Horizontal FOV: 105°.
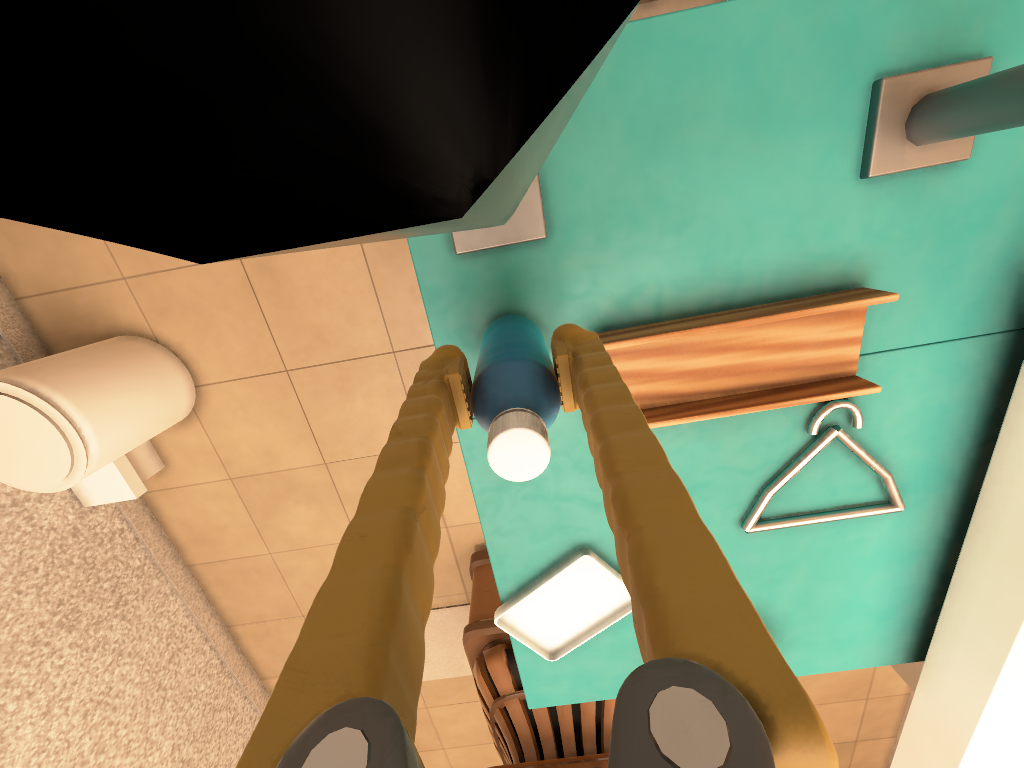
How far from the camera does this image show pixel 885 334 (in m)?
0.331

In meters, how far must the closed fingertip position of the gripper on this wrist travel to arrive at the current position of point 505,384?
0.033

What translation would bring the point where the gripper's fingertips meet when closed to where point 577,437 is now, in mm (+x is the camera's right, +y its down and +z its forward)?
(61, 58, 131)

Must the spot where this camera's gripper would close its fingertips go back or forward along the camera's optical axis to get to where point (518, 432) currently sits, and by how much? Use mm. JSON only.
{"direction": "back", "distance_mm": 67}

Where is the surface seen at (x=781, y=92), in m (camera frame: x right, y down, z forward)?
(0.182, -0.197, 0.267)

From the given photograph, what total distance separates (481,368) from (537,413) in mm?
48

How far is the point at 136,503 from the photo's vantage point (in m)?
1.273

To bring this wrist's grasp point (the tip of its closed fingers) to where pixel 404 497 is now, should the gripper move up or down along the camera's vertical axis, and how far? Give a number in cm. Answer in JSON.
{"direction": "down", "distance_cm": 4.0}

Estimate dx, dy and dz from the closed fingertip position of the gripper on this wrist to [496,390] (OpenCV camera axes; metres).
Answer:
(-0.008, 0.012, -0.031)

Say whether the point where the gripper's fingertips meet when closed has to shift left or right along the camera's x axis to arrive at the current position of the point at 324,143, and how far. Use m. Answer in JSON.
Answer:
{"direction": "left", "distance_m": 0.025}

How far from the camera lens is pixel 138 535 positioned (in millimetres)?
1268

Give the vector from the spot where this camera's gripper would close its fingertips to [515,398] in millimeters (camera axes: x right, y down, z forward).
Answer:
(2, 15, -38)

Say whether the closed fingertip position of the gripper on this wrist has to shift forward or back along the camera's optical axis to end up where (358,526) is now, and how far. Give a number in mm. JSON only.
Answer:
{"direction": "back", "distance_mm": 132}

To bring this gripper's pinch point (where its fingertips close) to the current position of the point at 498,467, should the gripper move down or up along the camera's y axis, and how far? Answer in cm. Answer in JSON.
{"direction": "down", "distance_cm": 4.5}

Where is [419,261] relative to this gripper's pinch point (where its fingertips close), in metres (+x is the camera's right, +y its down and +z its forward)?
(-0.071, -0.087, 0.071)

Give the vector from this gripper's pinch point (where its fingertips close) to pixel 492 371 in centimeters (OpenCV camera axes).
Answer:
(-1.0, 0.1, -2.2)

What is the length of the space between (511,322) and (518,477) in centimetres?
14.6

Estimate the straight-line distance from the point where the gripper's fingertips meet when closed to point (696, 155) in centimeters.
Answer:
20.8

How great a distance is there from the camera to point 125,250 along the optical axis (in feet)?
3.321

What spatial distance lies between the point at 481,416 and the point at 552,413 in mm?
38
